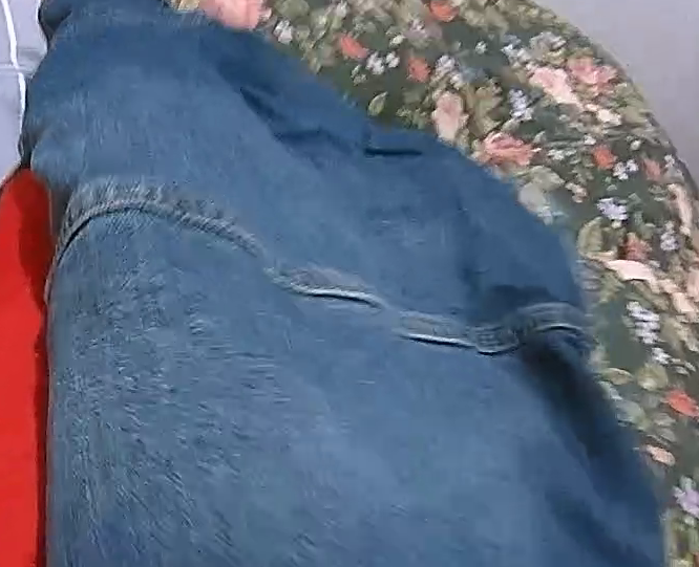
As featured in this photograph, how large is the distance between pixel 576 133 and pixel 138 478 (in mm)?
514

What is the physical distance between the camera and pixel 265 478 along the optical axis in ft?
0.431

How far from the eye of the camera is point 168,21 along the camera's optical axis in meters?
0.265

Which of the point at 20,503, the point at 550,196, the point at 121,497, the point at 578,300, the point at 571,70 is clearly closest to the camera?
the point at 121,497

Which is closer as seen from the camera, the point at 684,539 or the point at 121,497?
the point at 121,497

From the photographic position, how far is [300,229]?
0.219 meters

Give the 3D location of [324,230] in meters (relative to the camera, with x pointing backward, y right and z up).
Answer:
(-0.232, -0.008, 0.019)

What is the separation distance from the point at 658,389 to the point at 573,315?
0.436 ft

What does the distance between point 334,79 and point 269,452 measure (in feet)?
1.057

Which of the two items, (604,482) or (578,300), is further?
(578,300)

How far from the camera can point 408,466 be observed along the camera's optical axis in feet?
0.530

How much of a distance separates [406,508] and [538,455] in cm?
8.3

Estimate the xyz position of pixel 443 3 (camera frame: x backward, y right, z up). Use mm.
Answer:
(-563, 99, 264)

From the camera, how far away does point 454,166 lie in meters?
0.308

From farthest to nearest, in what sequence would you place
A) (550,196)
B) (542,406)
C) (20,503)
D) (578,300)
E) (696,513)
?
(550,196) > (696,513) > (578,300) > (542,406) > (20,503)

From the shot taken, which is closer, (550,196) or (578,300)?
(578,300)

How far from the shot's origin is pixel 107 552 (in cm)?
11.1

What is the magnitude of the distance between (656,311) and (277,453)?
0.332m

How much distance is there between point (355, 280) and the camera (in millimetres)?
220

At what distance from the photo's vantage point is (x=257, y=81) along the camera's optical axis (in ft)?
0.900

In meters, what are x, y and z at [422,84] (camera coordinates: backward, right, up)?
(-0.465, 0.059, 0.149)

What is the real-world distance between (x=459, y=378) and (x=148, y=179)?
0.119m

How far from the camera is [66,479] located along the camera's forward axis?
12.1 centimetres
